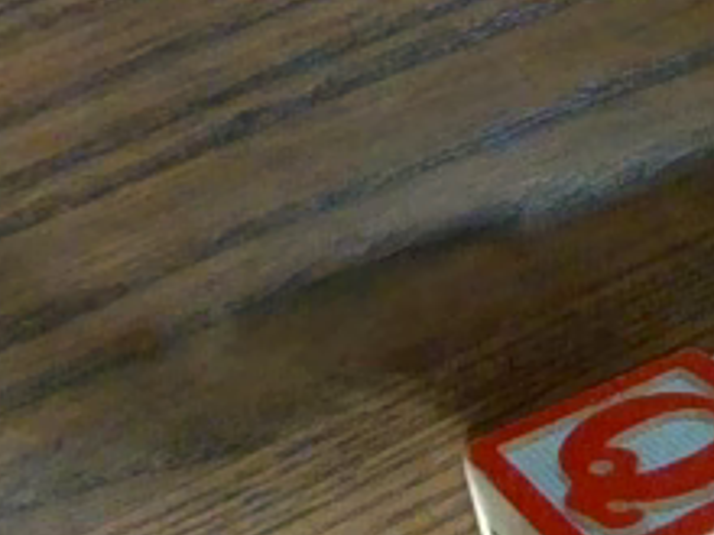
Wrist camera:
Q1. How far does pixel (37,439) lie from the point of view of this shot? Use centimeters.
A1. about 9.8 cm

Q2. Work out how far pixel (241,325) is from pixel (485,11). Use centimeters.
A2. about 3.7 cm

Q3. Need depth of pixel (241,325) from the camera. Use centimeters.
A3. about 10.0 cm

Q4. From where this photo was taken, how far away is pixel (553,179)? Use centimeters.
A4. about 10.6 cm

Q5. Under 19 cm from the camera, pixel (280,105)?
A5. yes

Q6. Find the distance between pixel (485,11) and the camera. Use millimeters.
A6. about 100 mm

